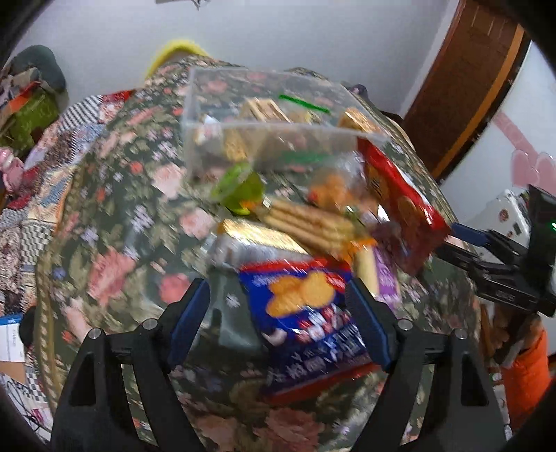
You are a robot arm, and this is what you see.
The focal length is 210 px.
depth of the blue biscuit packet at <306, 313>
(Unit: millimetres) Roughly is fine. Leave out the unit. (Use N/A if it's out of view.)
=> 121
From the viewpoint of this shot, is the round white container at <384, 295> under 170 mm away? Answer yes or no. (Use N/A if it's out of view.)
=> N/A
